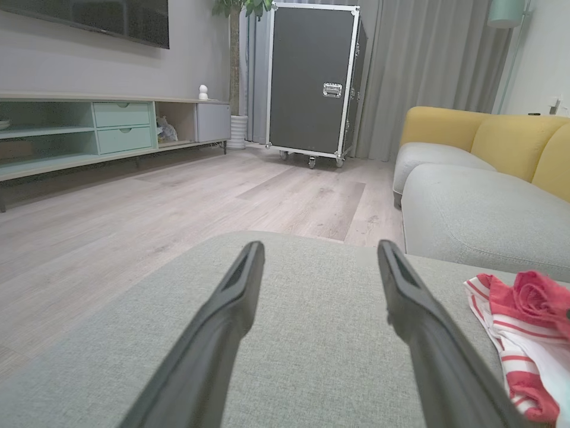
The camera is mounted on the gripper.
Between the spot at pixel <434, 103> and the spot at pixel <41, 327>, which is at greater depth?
the spot at pixel <434, 103>

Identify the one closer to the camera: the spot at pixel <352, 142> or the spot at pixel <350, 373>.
the spot at pixel <350, 373>

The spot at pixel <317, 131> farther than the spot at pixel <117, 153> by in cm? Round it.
70cm

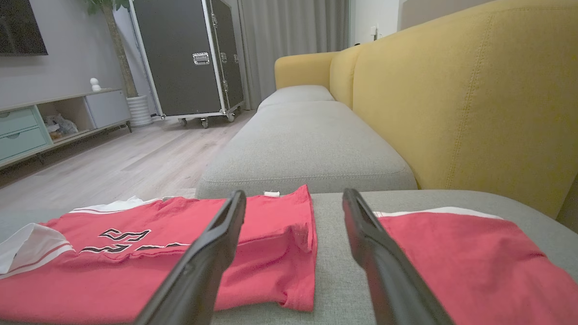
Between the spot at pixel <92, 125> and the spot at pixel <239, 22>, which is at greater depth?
the spot at pixel <239, 22>

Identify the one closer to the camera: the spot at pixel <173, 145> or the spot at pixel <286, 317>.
the spot at pixel <286, 317>

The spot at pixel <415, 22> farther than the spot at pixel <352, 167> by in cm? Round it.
76cm

